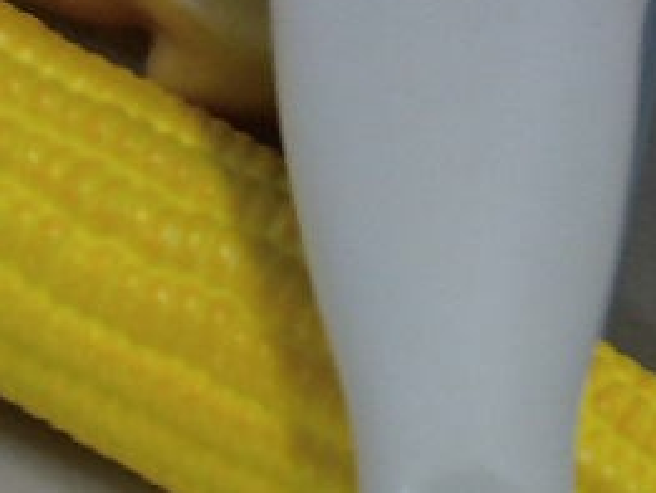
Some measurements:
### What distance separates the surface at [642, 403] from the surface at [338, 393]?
Approx. 4.2 centimetres

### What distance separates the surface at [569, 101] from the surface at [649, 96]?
Approx. 7.4 centimetres

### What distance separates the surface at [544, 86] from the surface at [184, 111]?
Approx. 6.3 centimetres

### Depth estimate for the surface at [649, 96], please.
Approx. 17.9 centimetres

